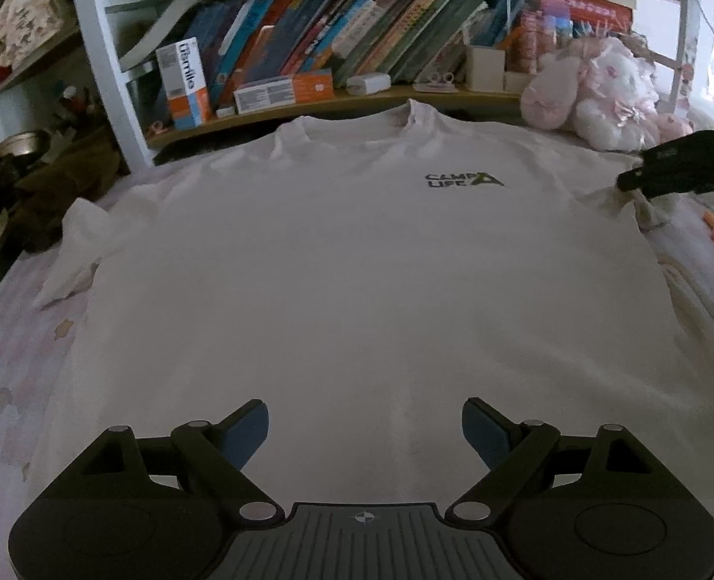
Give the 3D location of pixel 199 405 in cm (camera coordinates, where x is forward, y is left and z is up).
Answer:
(19.0, 9.1, -6.5)

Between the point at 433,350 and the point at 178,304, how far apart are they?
18.6 centimetres

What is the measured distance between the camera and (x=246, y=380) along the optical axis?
200 mm

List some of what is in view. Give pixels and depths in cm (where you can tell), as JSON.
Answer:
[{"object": "chest logo", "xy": [463, 180], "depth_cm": 34.0}, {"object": "white shirt", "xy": [365, 272], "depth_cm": 25.5}, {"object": "bookshelf", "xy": [316, 67], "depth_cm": 49.2}, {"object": "bed", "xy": [9, 370]}]

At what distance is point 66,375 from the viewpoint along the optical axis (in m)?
0.209

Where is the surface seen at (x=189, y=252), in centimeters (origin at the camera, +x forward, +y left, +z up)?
(29.8, 14.7, 3.4)

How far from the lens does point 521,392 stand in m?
0.177

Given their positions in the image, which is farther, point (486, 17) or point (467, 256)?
point (486, 17)

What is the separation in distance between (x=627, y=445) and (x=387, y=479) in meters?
0.114

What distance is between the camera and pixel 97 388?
0.661ft

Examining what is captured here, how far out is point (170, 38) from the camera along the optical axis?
0.416m

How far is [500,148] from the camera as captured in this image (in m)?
0.394

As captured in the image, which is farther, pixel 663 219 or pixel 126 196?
pixel 126 196

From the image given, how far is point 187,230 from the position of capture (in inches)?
12.84

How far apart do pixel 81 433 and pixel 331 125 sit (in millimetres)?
444

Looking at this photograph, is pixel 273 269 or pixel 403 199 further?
pixel 403 199

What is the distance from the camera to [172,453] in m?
0.078

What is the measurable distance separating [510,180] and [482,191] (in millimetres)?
45
